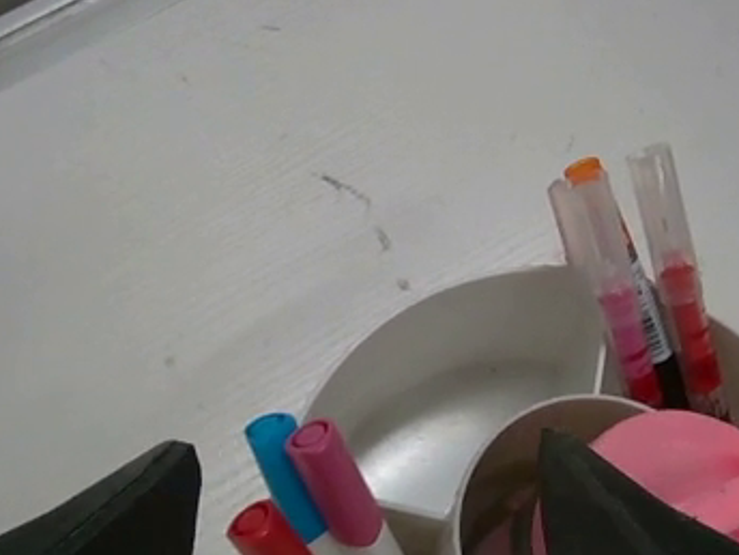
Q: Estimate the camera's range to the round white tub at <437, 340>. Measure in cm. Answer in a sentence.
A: Looking through the camera, the round white tub at <437, 340> is about 25 cm away.
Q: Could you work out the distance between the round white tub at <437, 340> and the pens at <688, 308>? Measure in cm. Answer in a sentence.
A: The round white tub at <437, 340> and the pens at <688, 308> are 7 cm apart.
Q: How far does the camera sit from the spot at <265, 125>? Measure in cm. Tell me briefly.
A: The spot at <265, 125> is at a depth of 36 cm.
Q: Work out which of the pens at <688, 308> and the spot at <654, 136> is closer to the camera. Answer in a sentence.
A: Measured from the camera, the closer of the pens at <688, 308> and the spot at <654, 136> is the pens at <688, 308>.
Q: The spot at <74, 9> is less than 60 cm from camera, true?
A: yes
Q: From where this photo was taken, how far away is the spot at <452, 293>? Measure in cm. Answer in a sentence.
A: The z-distance from the camera to the spot at <452, 293> is 23 cm.
